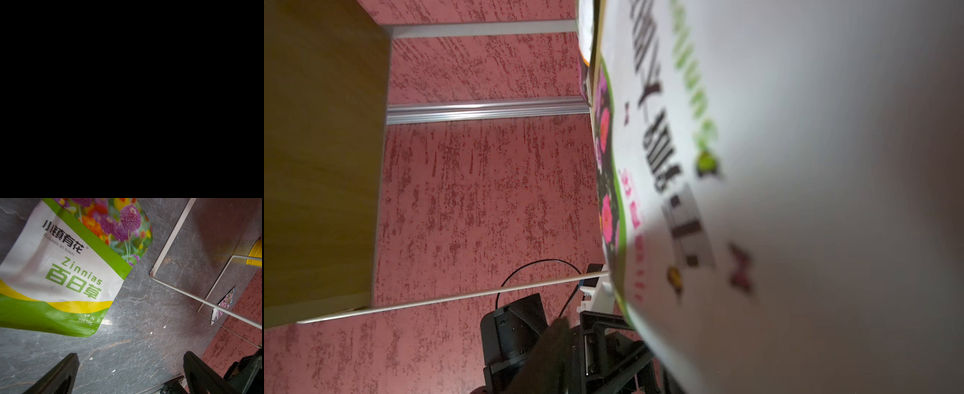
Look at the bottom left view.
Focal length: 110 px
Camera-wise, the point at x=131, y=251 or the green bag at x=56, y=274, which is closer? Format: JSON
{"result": "green bag at x=56, y=274"}
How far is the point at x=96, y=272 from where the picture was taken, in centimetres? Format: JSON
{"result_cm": 13.0}
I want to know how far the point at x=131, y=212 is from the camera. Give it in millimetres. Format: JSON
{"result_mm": 126}
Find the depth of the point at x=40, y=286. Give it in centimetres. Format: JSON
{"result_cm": 10.9}
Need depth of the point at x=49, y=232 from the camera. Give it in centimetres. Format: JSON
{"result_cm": 9.6}
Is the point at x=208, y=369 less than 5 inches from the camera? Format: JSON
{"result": true}
